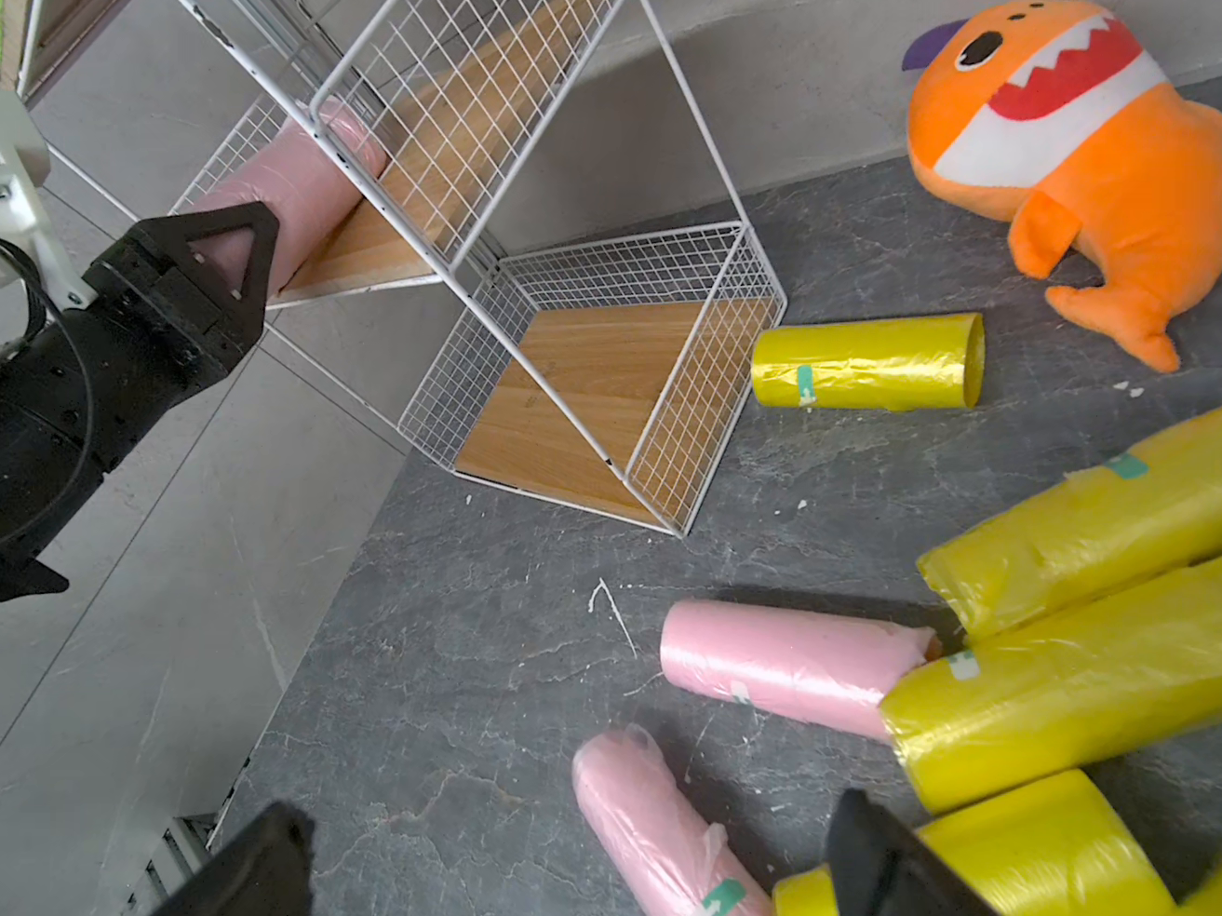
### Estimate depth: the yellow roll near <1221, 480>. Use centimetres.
The camera is 24.7 centimetres from the yellow roll near <1221, 480>.

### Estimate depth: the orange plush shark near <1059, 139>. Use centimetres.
The camera is 33.6 centimetres from the orange plush shark near <1059, 139>.

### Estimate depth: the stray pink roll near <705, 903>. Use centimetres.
The camera is 28.3 centimetres from the stray pink roll near <705, 903>.

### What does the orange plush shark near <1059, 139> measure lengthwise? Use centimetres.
It's 20.9 centimetres long.

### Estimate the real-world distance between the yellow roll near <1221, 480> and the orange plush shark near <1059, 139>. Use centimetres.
Approximately 19.2 centimetres.

